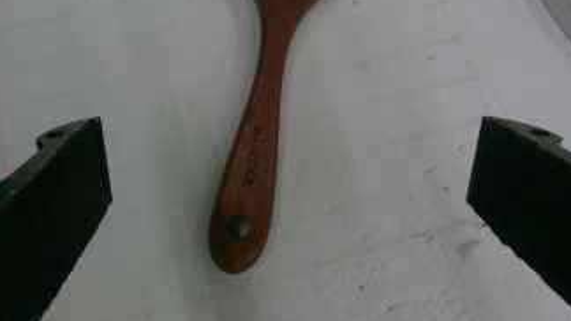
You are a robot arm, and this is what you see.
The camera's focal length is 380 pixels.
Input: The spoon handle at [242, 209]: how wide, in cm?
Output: 1.9 centimetres
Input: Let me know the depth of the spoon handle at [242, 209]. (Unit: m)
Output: 0.147 metres
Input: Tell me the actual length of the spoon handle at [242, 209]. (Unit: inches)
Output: 3.8 inches
